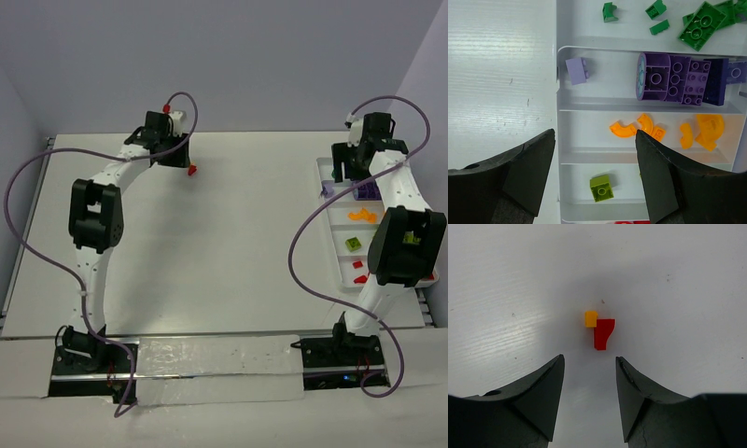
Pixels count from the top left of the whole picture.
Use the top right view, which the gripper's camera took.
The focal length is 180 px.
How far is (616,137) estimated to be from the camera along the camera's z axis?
289 millimetres

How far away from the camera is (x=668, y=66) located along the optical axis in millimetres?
221

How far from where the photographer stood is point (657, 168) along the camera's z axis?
9.1 centimetres

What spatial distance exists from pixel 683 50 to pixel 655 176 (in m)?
0.222

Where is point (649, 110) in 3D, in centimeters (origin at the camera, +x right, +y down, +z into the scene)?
(7.1, -0.1, 26.9)

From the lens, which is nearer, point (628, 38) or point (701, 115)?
point (628, 38)

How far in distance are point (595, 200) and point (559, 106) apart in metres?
0.163

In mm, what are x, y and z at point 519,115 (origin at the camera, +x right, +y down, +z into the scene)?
(-123, 6, 274)

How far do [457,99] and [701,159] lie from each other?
1.248ft

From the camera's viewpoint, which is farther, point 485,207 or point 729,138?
point 729,138

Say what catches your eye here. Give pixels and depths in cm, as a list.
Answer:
- white tray (559, 94): 25.2 cm
- lime lego (602, 188): 28.8 cm

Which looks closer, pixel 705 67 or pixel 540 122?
pixel 705 67

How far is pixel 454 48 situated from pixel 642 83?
0.830 feet

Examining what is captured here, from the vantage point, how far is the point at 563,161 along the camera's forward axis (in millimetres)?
269

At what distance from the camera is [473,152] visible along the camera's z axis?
286 mm

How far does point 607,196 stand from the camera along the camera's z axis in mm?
295

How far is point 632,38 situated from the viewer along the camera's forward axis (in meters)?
0.251

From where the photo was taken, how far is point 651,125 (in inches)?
11.11
